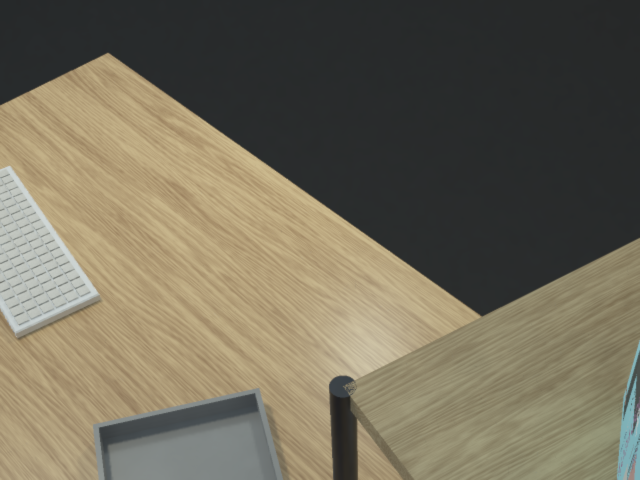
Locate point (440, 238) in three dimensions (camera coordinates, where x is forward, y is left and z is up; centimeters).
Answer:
(277.7, -32.7, 0.4)

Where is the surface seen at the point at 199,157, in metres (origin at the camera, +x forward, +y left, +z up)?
(1.732, 0.204, 0.139)

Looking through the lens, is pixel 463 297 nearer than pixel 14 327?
No

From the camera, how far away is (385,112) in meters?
3.19

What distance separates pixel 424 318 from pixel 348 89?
75.39 inches

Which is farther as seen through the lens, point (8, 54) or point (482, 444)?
point (8, 54)

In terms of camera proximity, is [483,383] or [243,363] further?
[243,363]

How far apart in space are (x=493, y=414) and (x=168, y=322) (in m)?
0.83

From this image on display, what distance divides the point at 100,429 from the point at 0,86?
7.573ft

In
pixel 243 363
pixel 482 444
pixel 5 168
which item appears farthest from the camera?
pixel 5 168

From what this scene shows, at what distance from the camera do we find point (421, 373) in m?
0.73

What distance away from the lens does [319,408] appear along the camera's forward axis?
135.2 centimetres

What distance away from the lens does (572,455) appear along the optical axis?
0.68 metres

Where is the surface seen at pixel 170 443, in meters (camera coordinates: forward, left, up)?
(1.317, 0.192, -0.262)

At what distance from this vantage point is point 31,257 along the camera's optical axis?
1.55 metres

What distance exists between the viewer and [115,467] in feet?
4.25

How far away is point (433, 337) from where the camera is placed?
143.2 cm

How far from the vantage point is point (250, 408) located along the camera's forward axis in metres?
1.35

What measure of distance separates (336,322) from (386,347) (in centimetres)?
8.4

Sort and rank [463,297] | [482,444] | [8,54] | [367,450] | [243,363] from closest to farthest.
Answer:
[482,444]
[367,450]
[243,363]
[463,297]
[8,54]

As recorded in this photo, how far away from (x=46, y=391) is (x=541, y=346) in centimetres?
84.1

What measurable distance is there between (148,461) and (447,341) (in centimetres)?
65.9

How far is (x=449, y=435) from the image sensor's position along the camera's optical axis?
696mm
